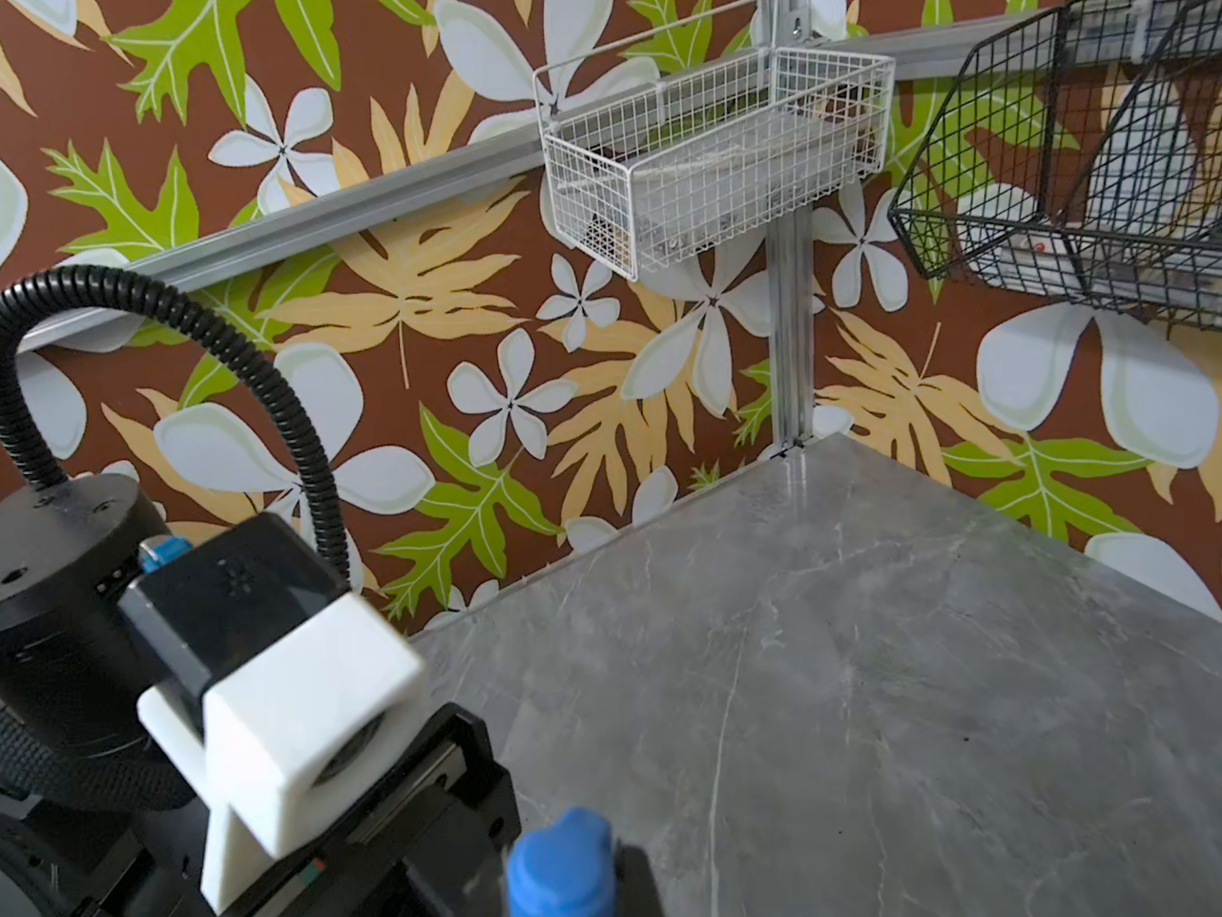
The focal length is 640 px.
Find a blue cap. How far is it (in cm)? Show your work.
Position in the image: (558, 874)
Edge pixels: (509, 895), (615, 886)
Size in the image = sqrt((615 - 509)^2 + (895 - 886)^2) = 106 px
Actual size: about 1.3 cm
Depth = focal length * actual size / size in the image = 640 * 1.3 / 106 = 7.8 cm
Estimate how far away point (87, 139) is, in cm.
47.2
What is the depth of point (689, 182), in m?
0.525
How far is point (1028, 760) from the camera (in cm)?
45.7
